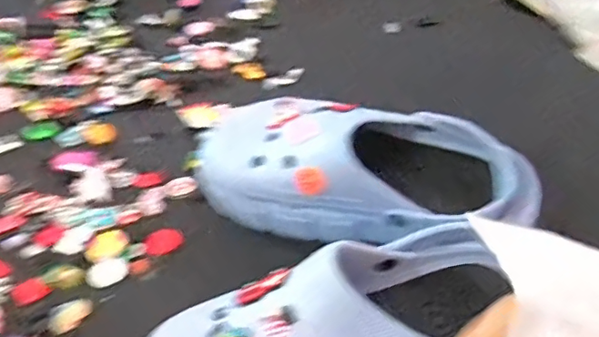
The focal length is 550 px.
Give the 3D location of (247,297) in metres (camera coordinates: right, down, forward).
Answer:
(-0.031, 0.076, 0.324)

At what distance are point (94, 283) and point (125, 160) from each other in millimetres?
139

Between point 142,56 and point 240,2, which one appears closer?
point 142,56

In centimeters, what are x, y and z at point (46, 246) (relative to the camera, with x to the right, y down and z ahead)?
(-21.4, 6.6, 46.3)

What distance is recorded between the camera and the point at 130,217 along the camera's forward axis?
48.4cm

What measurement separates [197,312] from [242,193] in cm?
12.1

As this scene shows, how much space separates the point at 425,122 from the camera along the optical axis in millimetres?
420

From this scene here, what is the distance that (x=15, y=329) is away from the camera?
0.41m

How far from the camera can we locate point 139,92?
59.6 centimetres

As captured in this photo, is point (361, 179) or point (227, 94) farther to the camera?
point (227, 94)

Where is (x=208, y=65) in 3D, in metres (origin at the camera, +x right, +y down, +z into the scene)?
(-0.105, -0.120, 0.636)

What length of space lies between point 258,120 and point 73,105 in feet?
0.85

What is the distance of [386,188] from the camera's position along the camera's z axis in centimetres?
38.1

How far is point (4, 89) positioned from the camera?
1.964 feet

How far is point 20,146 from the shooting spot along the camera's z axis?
0.55 metres

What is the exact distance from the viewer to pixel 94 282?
439mm

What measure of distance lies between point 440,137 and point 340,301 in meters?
0.18

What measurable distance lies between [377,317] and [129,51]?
478 mm

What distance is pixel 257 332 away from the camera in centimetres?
30.7

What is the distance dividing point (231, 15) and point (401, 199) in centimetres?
42.5

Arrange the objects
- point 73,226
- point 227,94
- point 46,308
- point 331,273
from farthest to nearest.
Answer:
point 227,94 > point 73,226 > point 46,308 > point 331,273

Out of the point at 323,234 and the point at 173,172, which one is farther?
the point at 173,172

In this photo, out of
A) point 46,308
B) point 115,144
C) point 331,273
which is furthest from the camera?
point 115,144
